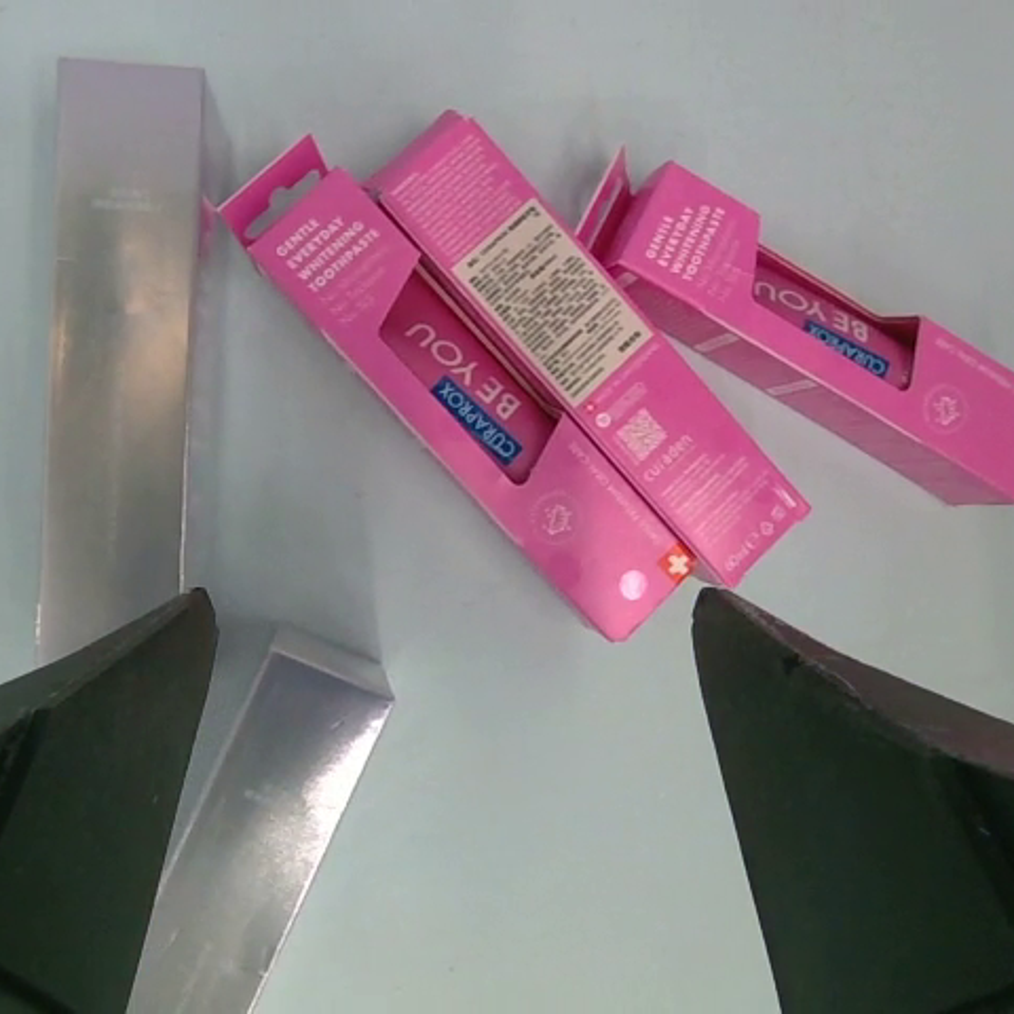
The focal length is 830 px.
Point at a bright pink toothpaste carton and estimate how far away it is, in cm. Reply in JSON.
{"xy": [898, 385], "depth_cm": 26.1}
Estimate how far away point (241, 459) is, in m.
0.258
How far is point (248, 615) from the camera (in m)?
0.259
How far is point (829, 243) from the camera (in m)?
0.287
